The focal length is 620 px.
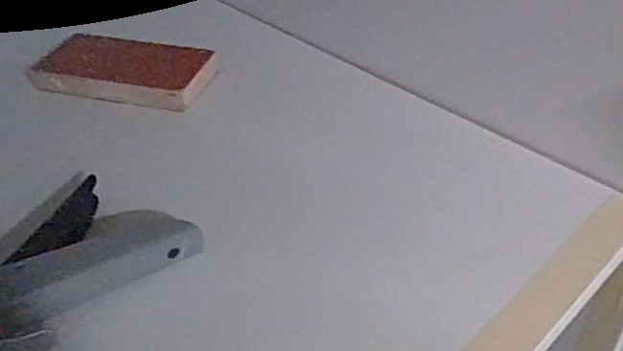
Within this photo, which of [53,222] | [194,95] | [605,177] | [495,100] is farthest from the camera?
[194,95]

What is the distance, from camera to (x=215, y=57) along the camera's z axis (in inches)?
20.00

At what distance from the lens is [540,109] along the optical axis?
16.43 inches

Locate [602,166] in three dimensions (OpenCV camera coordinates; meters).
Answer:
(0.188, -0.006, 0.399)

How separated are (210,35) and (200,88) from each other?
58mm

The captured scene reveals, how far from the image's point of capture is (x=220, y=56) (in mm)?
507

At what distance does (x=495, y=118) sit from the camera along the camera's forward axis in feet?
1.454

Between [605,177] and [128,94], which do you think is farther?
[128,94]

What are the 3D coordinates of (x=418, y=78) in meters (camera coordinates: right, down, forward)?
(0.083, -0.075, 0.477)

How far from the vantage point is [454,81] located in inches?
17.93

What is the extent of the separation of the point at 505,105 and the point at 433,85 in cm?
5.9

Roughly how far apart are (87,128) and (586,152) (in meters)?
0.349

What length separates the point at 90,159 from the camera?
42.3cm

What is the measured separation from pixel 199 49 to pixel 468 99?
0.728 feet

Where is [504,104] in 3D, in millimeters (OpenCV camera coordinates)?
(136, -50, 434)

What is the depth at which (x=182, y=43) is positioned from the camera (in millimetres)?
519

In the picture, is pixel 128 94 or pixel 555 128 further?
pixel 128 94

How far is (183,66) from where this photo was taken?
1.644 ft

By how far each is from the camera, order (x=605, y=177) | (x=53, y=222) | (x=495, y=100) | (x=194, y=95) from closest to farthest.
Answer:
(x=53, y=222)
(x=605, y=177)
(x=495, y=100)
(x=194, y=95)

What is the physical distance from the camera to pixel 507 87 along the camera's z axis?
430 mm

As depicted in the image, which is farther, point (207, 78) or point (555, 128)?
point (207, 78)

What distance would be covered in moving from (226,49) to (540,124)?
253 millimetres

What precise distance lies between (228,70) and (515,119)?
0.738 ft
